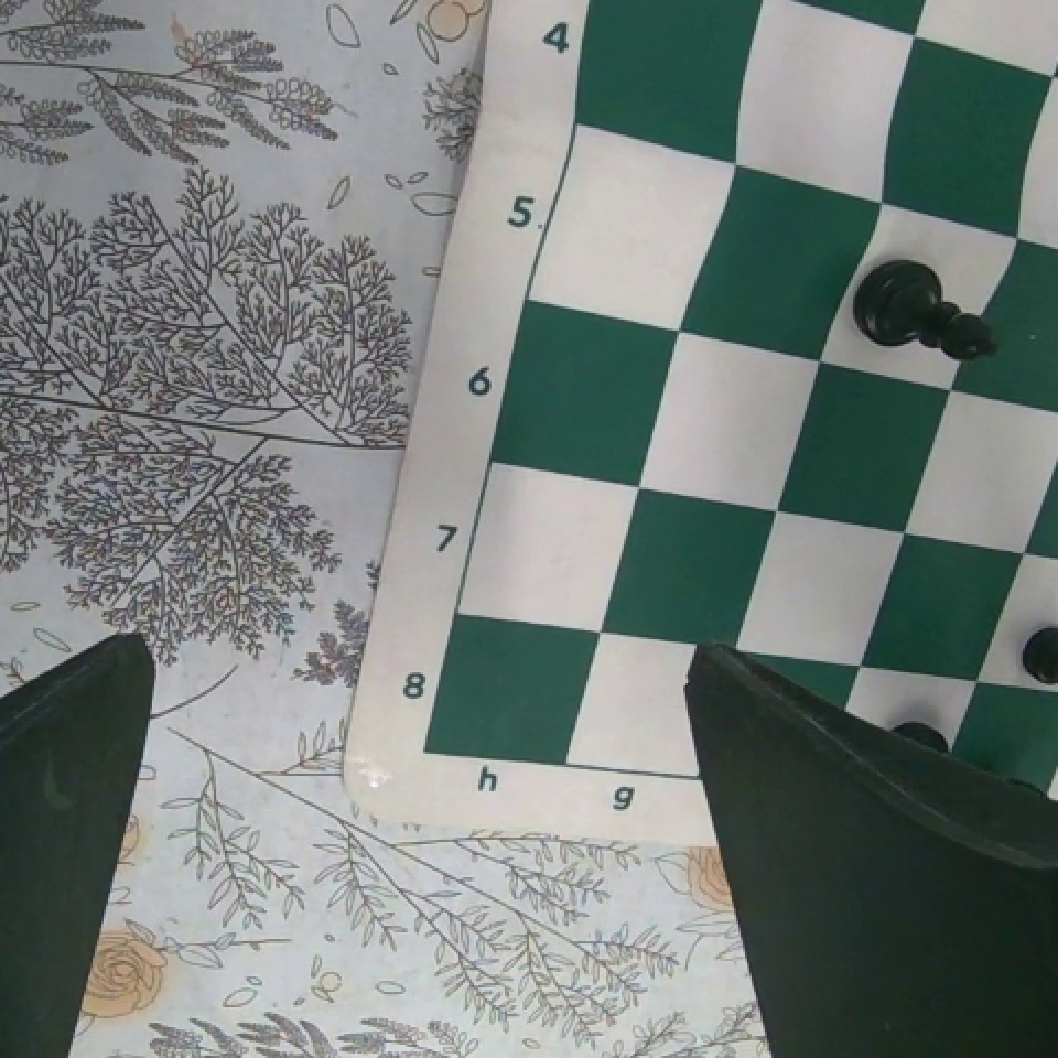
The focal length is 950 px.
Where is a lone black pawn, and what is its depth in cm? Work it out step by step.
Position in the image: (920, 311)
Edge pixels: (855, 295), (985, 320)
Span in the image = √((985 - 855)² + (320 - 295)²) = 132 px
Actual span ≈ 3.0 cm
Depth = focal length × actual span / span in the image = 950 × 3.0 / 132 = 21.6 cm
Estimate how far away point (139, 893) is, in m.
0.234
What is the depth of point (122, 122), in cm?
18.8
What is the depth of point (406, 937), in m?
0.251
